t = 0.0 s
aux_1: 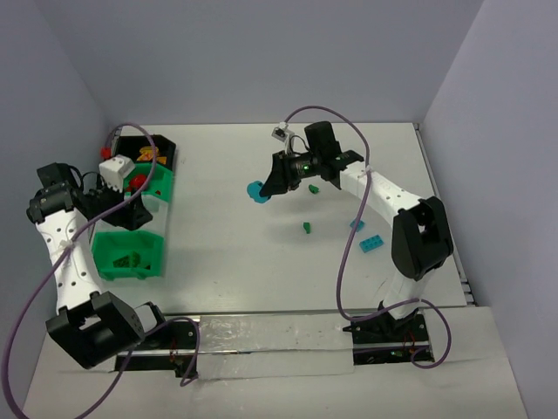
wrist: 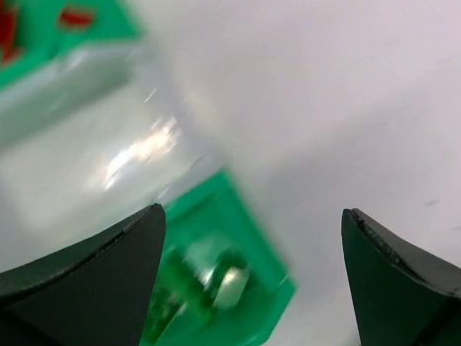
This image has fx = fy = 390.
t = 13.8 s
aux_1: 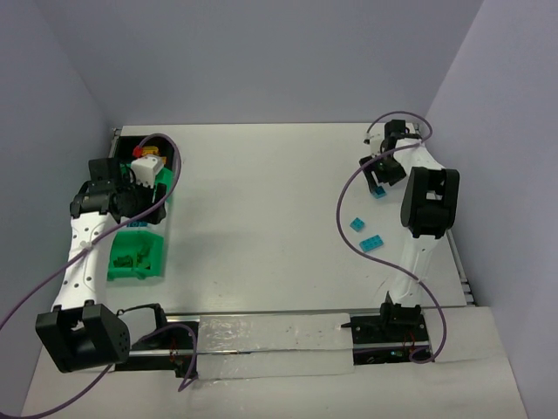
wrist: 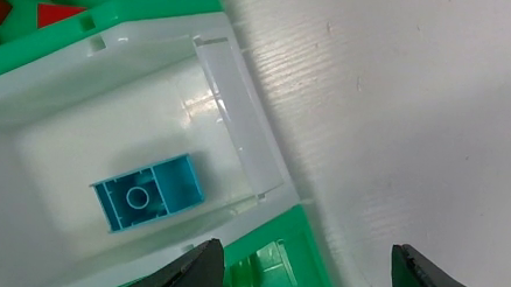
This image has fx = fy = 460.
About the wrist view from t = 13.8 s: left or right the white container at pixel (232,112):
left
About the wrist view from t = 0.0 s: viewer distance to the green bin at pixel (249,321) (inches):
11.7
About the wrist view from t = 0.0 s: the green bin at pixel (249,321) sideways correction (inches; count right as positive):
-0.3
